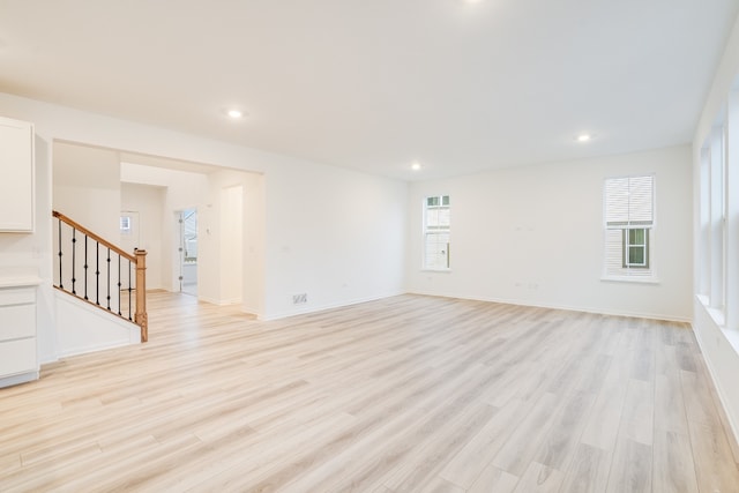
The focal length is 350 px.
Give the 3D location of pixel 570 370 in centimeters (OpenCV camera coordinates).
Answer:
(196, 120, 343)

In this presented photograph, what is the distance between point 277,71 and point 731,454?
161 inches

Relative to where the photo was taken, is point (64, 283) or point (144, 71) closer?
point (144, 71)

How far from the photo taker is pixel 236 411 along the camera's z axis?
2586 millimetres

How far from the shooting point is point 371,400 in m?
2.79

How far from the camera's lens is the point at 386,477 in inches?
73.5

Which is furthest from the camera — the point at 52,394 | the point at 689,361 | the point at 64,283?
the point at 64,283

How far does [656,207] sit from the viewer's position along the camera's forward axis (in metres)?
5.59

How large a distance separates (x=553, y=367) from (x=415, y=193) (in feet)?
18.5

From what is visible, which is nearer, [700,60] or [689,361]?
[700,60]

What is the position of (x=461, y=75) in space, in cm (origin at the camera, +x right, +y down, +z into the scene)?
(79, -148, 306)

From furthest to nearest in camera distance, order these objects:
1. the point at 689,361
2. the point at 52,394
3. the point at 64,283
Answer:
1. the point at 64,283
2. the point at 689,361
3. the point at 52,394

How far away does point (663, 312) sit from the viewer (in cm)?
552

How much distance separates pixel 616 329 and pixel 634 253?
165 centimetres

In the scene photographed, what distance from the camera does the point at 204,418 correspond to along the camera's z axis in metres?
2.48

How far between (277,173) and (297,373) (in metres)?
3.56

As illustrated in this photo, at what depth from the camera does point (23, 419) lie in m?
2.47

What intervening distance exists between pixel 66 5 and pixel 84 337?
10.9 ft

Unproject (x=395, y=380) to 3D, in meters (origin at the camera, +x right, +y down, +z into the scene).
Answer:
(0.23, 1.21, 3.18)

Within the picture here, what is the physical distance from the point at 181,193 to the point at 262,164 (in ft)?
13.9

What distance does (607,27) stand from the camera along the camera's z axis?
7.77ft

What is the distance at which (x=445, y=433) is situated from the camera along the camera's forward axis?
230 cm

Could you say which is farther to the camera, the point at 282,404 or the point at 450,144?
the point at 450,144
